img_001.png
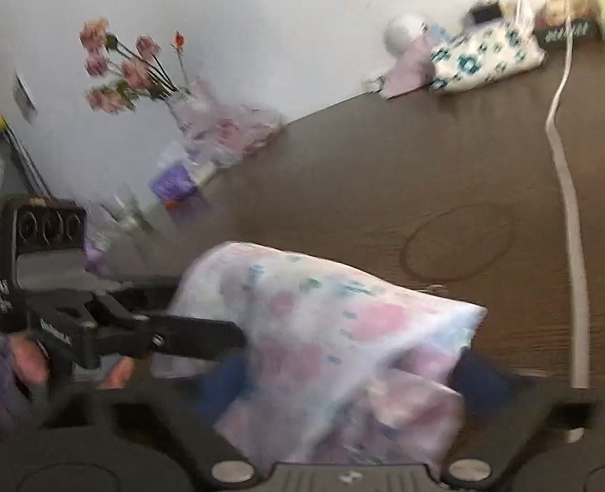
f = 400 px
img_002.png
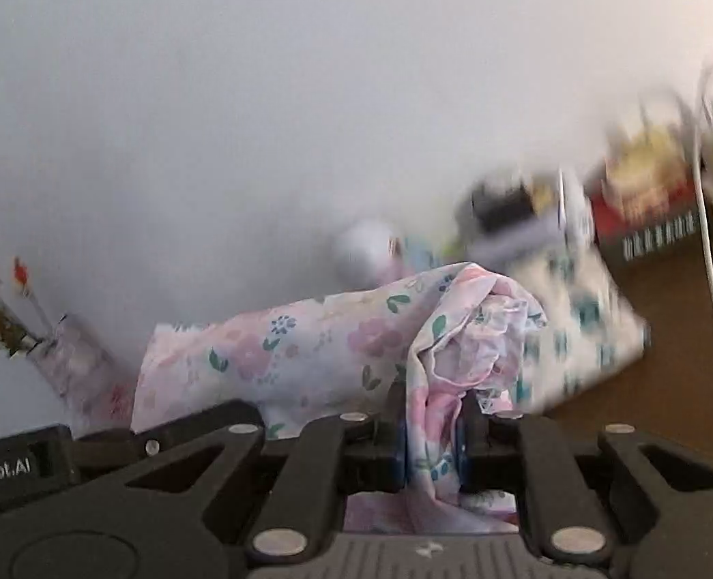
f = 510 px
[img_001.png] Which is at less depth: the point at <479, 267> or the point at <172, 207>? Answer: the point at <479, 267>
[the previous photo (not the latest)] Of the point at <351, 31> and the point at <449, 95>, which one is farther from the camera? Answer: It's the point at <351, 31>.
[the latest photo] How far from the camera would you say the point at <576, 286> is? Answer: 33.6 cm, roughly.
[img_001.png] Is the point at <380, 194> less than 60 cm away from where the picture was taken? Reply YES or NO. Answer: YES.
